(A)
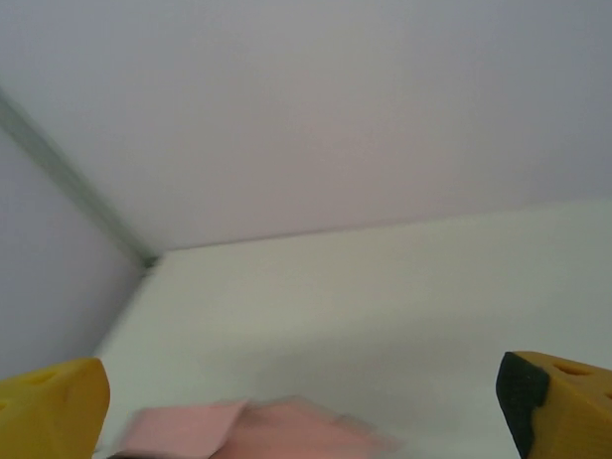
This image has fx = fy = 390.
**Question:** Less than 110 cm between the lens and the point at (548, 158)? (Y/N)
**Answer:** Y

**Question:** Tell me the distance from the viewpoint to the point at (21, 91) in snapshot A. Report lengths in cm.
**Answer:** The point at (21, 91) in snapshot A lies at roughly 60.5 cm from the camera.

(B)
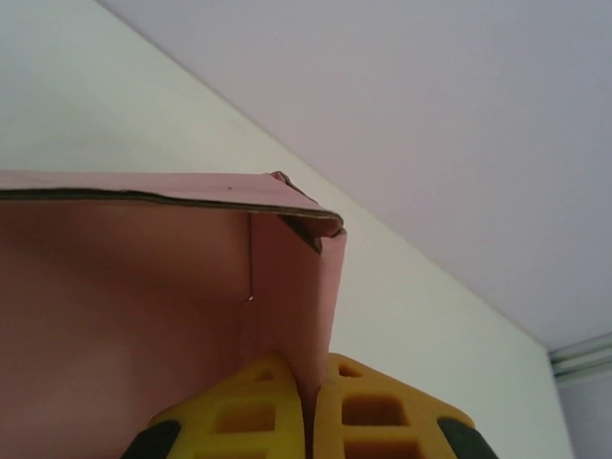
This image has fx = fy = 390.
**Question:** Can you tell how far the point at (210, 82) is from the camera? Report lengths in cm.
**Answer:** From the viewpoint of this photo, the point at (210, 82) is 43.1 cm away.

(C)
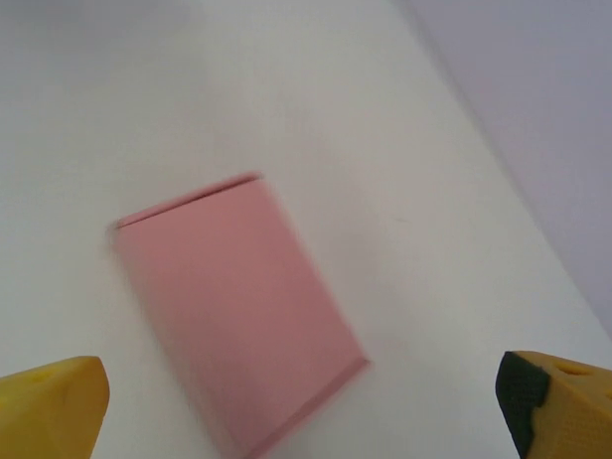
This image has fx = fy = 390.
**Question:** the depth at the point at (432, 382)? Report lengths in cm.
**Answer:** The range from the camera to the point at (432, 382) is 31.8 cm.

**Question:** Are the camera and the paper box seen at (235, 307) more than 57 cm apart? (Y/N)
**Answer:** N

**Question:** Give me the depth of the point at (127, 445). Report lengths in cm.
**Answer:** Measured from the camera, the point at (127, 445) is 20.6 cm away.

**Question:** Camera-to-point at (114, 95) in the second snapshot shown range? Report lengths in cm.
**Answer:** From the lens, the point at (114, 95) in the second snapshot shown is about 34.2 cm away.

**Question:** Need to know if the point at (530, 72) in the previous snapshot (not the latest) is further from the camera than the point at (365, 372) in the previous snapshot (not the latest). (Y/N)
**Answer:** Y

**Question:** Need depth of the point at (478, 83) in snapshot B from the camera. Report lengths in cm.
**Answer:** The z-distance from the camera to the point at (478, 83) in snapshot B is 36.9 cm.

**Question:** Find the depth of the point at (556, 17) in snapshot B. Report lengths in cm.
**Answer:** The point at (556, 17) in snapshot B lies at roughly 31.8 cm from the camera.

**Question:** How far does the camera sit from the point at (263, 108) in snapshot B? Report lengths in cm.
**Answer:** The camera is separated from the point at (263, 108) in snapshot B by 43.6 cm.

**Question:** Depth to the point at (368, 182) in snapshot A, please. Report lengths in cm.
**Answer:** The range from the camera to the point at (368, 182) in snapshot A is 58.8 cm.

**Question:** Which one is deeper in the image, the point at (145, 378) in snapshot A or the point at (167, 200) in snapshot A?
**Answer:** Between the point at (167, 200) in snapshot A and the point at (145, 378) in snapshot A, the one lying at greater depth is the point at (167, 200) in snapshot A.

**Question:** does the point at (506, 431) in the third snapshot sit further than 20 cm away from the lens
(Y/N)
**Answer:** Y

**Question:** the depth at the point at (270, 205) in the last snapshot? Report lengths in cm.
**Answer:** The point at (270, 205) in the last snapshot has a depth from the camera of 30.5 cm.

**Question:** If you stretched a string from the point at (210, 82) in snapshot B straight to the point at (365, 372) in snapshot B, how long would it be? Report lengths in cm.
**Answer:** The actual distance between the point at (210, 82) in snapshot B and the point at (365, 372) in snapshot B is close to 41.8 cm.

